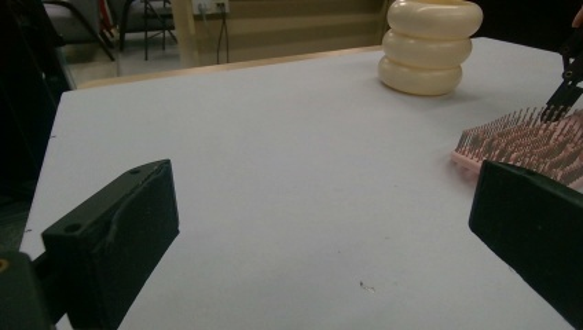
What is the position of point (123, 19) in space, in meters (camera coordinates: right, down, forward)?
(-1.780, -1.534, 3.128)

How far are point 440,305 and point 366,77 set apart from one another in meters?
0.34

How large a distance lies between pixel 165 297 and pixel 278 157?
137 millimetres

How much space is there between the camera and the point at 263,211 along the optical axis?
0.20 metres

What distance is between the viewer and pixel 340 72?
0.44 metres

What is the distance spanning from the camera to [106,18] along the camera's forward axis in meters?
3.46

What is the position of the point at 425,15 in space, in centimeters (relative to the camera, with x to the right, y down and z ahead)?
(14.3, -15.9, 31.6)

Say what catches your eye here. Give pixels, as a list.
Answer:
- hairbrush (528, 140)

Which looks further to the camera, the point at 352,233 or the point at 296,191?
the point at 296,191

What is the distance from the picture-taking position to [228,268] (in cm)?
15.8

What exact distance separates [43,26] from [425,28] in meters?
1.38

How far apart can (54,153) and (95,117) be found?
6.8cm

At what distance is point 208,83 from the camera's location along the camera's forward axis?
39.4cm

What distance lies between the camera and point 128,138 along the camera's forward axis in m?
0.27

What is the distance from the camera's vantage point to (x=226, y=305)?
141mm

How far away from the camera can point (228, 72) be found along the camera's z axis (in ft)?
1.41

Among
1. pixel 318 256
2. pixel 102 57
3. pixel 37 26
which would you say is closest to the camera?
pixel 318 256

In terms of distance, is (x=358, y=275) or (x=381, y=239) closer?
(x=358, y=275)
